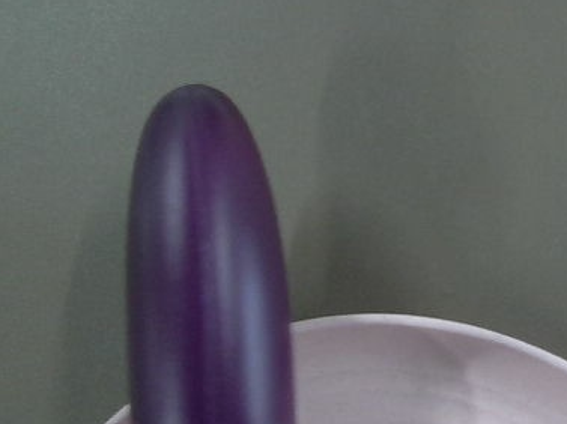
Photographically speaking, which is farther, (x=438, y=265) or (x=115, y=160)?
(x=115, y=160)

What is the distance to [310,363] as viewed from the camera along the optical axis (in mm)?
207

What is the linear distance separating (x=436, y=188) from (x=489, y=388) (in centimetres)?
6.6

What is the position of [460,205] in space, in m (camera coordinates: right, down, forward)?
(0.058, -0.002, 0.226)

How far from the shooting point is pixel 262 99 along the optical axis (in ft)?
0.815

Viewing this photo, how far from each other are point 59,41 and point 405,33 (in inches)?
5.19

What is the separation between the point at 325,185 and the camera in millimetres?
238

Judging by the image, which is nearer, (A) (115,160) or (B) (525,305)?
(B) (525,305)

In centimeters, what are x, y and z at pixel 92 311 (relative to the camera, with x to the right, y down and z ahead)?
(-6.6, 3.5, 25.2)

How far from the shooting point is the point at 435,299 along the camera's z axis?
0.735 ft

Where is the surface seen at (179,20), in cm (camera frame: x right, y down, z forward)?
(-3.8, -7.1, 26.1)

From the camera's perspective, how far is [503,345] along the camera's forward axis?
0.613ft

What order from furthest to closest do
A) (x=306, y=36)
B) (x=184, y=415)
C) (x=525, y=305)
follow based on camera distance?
(x=306, y=36) → (x=525, y=305) → (x=184, y=415)

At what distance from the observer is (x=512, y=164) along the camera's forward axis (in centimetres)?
22.4

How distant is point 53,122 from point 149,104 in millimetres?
38

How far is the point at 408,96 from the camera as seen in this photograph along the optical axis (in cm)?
23.6

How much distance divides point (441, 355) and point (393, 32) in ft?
0.368

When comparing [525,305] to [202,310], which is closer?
[202,310]

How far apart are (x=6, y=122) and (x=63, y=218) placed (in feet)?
0.150

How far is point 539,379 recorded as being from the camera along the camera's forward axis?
0.622 feet

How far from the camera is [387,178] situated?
23.4 cm

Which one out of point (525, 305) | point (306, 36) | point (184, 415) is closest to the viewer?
point (184, 415)

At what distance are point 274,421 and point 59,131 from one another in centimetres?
15.4
